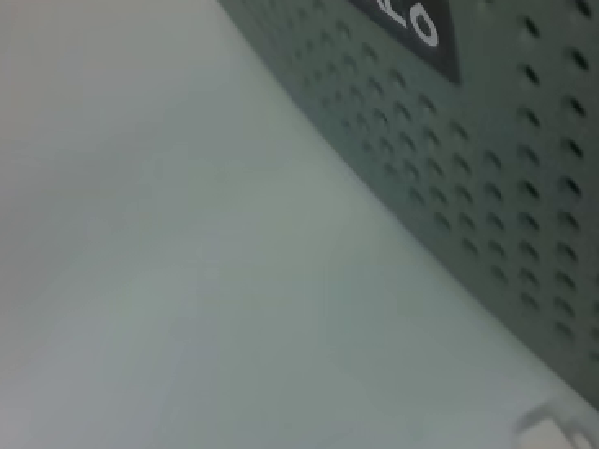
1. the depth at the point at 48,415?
Maybe 28.1 cm.
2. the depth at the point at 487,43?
Maybe 17.1 cm.
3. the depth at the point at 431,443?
Maybe 25.0 cm.
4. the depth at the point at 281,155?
Maybe 31.5 cm.
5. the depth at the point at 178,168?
Maybe 32.2 cm.
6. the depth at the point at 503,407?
Maybe 25.1 cm.
